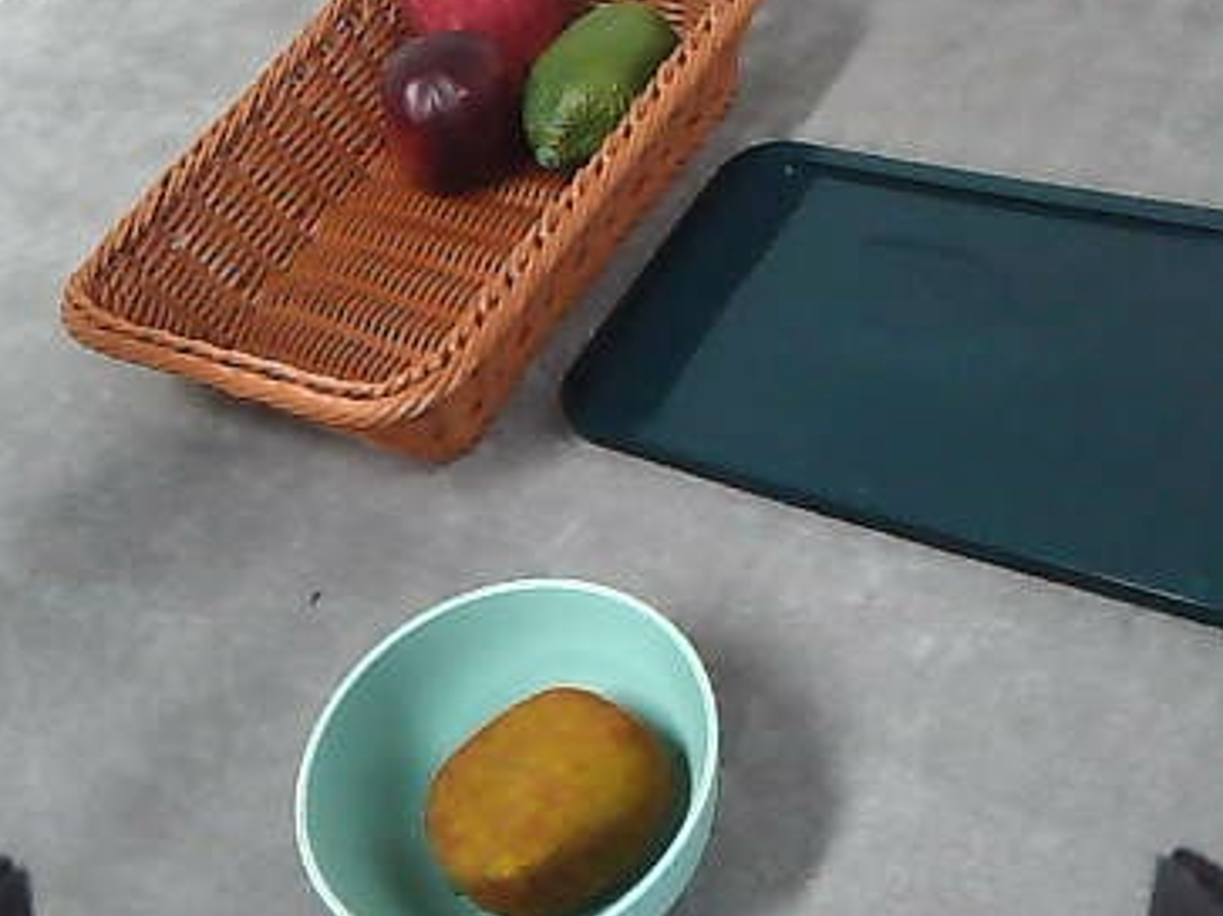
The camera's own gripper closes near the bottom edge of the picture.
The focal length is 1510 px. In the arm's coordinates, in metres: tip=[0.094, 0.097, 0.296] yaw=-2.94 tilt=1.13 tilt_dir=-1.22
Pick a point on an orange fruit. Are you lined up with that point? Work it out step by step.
Orange fruit: at (554, 806)
Where the gripper would land if it went straight down: below the picture
Gap right in the picture ≈ -0.083 m
Gap up in the picture ≈ 0.160 m
Picture right, in the arm's axes = (cos(yaw), sin(yaw)) = (cos(-2.94), sin(-2.94)) = (-0.980, -0.200)
Picture up, in the arm's axes = (-sin(yaw), cos(yaw)) = (0.200, -0.980)
Move = gap right × picture right + gap up × picture up = -0.083 × (-0.980, -0.200) + 0.160 × (0.200, -0.980) = (0.113, -0.140) m
Target = tip + move = (0.094, 0.097) + (0.113, -0.140) = (0.207, -0.043) m
Distance to move = √(0.113² + (-0.140)²) = 0.180 m
Lined up (within 0.02 m)? 0.180 ≥ 0.02, so no
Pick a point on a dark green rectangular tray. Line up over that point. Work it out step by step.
Dark green rectangular tray: at (1009, 368)
Where the gripper would land if it went straight down: below the picture
Gap right in the picture ≈ 0.064 m
Gap up in the picture ≈ 0.330 m
Picture right, in the arm's axes = (cos(yaw), sin(yaw)) = (cos(-2.94), sin(-2.94)) = (-0.980, -0.200)
Picture up, in the arm's axes = (-sin(yaw), cos(yaw)) = (0.200, -0.980)
Move = gap right × picture right + gap up × picture up = 0.064 × (-0.980, -0.200) + 0.330 × (0.200, -0.980) = (0.003, -0.336) m
Target = tip + move = (0.094, 0.097) + (0.003, -0.336) = (0.097, -0.239) m
Distance to move = √(0.003² + (-0.336)²) = 0.336 m
Already lined up (within 0.02 m)? 0.336 ≥ 0.02, so no
